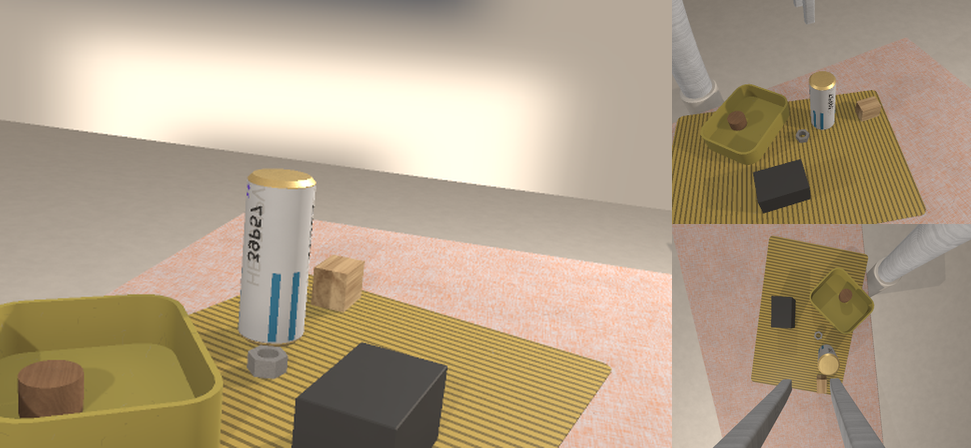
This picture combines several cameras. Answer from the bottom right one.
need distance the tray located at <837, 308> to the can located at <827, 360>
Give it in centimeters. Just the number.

19.3

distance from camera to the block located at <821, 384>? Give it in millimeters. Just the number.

388

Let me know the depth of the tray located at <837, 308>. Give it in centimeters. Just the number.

39.8

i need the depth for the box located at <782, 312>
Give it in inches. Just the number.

13.7

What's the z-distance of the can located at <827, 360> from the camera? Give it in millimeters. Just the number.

281

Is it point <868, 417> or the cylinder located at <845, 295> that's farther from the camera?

point <868, 417>

